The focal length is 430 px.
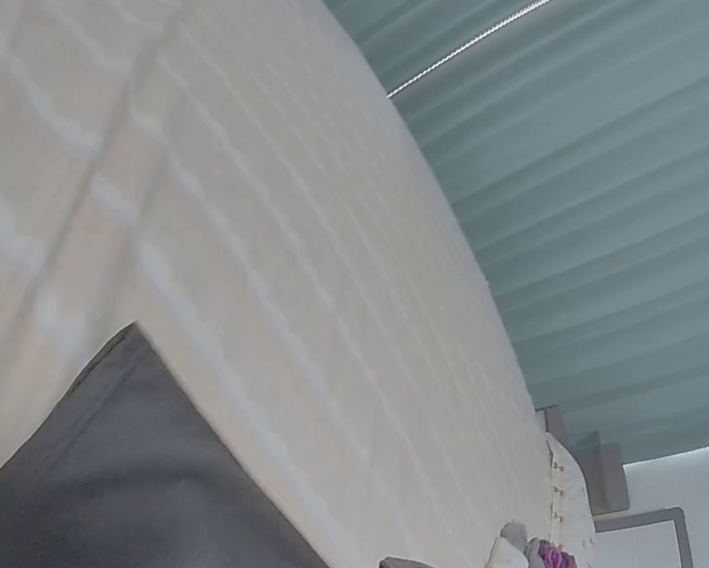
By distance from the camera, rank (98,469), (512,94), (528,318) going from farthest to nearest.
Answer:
(528,318), (512,94), (98,469)

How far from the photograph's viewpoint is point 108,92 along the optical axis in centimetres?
25.5

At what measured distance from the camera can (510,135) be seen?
4.672 ft

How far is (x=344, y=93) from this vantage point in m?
0.774

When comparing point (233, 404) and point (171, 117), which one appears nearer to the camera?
point (233, 404)

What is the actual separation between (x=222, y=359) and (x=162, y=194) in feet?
0.380

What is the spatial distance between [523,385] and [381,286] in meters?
0.980

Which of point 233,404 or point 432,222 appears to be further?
point 432,222

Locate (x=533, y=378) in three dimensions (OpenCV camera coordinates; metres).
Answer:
(0.745, 0.354, 1.767)

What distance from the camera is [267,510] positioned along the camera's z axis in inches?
8.96

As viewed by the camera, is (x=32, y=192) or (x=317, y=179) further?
(x=317, y=179)

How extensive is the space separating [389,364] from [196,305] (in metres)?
0.265

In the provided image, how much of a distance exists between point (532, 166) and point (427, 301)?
39.32 inches

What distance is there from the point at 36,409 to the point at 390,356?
14.83 inches

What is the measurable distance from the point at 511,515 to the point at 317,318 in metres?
0.654

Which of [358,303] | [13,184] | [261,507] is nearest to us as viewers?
[13,184]

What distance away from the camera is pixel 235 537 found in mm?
199

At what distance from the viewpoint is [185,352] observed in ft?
0.746

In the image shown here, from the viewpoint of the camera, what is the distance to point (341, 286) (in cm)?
43.3

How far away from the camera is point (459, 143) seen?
4.798 feet

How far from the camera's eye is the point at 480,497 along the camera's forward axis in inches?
24.29

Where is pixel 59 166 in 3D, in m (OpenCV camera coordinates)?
(-0.155, -0.073, 0.196)

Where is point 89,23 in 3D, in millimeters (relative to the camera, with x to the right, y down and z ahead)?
(-185, -218, 272)
